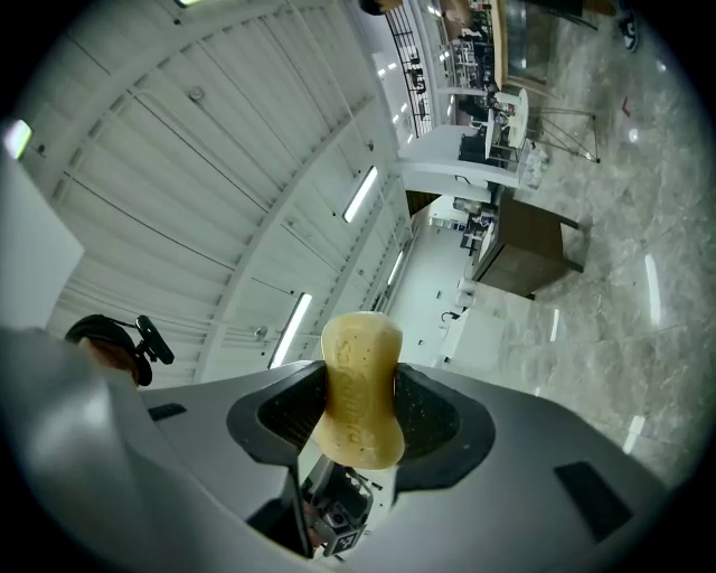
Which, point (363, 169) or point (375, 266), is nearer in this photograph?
point (363, 169)

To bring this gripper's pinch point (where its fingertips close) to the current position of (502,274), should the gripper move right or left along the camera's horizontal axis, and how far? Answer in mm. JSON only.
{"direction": "right", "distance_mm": 1295}

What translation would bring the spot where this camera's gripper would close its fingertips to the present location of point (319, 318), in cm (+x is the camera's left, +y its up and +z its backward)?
(75.8, -67.8, -302.2)

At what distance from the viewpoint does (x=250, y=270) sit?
4.949 ft

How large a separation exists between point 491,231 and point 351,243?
8.342 ft

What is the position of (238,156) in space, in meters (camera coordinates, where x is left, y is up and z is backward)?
(1.112, 1.144, -1.150)

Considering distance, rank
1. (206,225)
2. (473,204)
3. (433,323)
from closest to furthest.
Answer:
(206,225), (473,204), (433,323)

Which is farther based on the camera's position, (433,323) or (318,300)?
(433,323)

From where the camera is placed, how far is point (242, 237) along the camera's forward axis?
1.495 meters

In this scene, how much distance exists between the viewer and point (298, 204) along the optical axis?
1.958 meters

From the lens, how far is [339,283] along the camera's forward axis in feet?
10.680

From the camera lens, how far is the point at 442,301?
198.94 inches

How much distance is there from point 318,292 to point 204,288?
1.773 m

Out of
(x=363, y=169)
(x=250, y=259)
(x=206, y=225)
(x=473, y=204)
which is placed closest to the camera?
(x=206, y=225)

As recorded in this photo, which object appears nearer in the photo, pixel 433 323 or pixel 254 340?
pixel 254 340

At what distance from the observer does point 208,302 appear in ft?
4.425

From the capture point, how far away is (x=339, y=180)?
2.431 metres

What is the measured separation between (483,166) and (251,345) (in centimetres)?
499.4

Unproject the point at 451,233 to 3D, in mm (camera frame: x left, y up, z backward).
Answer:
(-3213, 1636, -5374)

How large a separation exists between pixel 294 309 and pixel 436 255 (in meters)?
4.950

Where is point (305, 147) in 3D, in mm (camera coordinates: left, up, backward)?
(657, 1634, -1710)

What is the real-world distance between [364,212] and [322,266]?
1486 mm

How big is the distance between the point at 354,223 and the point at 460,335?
2617 mm

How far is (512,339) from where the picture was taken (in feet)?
4.830

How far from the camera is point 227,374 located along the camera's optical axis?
5.501 feet

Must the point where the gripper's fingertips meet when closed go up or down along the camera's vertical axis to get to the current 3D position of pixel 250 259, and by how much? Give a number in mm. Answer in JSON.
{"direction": "up", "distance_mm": 261}

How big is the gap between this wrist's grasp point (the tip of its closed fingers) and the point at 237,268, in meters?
1.890
